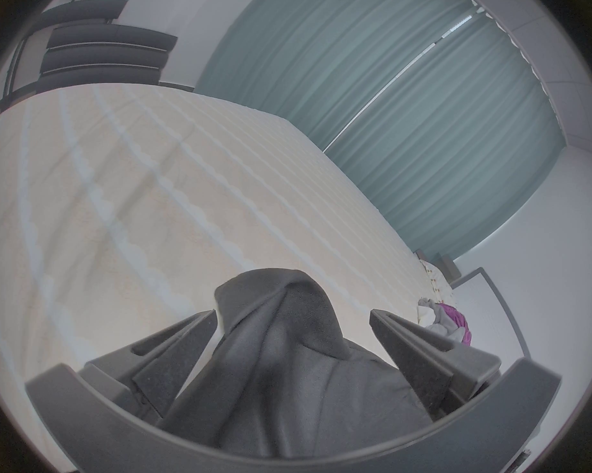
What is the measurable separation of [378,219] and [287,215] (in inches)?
27.96

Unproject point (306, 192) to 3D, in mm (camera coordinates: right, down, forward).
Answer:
(26, -108, 401)

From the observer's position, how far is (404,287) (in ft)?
1.61

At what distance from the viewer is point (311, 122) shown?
1228mm

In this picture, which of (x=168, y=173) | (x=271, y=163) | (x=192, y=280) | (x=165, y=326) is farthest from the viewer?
(x=271, y=163)

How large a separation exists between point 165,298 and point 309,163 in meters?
0.61

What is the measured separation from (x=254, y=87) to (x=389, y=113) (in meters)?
1.22

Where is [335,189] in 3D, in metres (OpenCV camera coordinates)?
(0.148, -0.177, 0.605)

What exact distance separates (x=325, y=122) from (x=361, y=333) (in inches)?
57.69

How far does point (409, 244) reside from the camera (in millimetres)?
1479

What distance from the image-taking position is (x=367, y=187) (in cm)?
133.5

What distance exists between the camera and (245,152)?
0.33 meters

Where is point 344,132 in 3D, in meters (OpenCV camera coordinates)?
(0.393, -0.840, 1.184)

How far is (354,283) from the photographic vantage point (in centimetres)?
29.9

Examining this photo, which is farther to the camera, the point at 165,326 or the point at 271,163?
the point at 271,163

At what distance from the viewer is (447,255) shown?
4.558 feet

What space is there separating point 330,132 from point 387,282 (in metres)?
1.28

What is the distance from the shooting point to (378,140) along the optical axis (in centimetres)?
112.9

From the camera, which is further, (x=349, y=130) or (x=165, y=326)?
(x=349, y=130)

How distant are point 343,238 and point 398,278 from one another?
11.82 inches

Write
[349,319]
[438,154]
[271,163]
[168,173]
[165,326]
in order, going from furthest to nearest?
[438,154]
[271,163]
[349,319]
[168,173]
[165,326]

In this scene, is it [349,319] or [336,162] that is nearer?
[349,319]

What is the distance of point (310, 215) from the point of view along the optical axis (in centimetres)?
34.2
